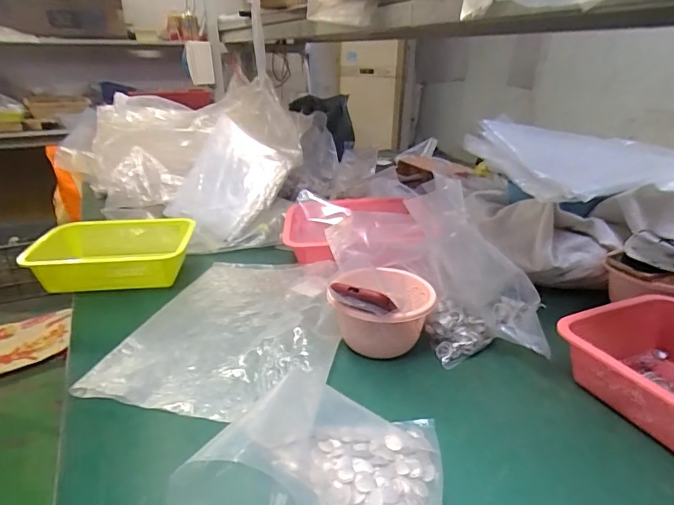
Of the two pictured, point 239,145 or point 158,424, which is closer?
point 158,424

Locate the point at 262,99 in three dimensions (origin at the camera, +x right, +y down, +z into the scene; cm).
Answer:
(-18.1, -37.3, 111.4)

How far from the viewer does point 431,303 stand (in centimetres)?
62.9

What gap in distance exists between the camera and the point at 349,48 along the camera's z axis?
2.669 metres

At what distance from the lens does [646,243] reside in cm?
74.3

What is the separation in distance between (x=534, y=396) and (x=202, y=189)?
76.9 cm

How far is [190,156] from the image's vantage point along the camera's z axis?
1.109 m

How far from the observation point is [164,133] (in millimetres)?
1071

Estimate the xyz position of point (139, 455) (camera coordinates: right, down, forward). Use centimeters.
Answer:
(-20.8, 21.4, 48.1)

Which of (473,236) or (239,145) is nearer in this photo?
(473,236)

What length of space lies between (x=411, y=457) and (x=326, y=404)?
116mm

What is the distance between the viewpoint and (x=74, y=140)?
129.2cm

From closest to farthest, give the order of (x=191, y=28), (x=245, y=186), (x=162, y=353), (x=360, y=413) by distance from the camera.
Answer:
(x=360, y=413) → (x=162, y=353) → (x=245, y=186) → (x=191, y=28)

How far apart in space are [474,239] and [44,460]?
4.477 ft

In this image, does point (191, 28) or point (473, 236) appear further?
point (191, 28)

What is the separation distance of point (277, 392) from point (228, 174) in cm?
57.2

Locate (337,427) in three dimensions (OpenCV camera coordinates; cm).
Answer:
(0.0, 19.2, 49.9)

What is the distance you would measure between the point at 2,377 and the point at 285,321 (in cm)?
156.5

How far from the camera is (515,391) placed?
23.10 inches

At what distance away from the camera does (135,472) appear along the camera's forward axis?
0.458 metres

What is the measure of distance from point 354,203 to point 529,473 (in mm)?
677

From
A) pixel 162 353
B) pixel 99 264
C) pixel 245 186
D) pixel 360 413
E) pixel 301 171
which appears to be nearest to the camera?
pixel 360 413

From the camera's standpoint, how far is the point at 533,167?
2.748 ft
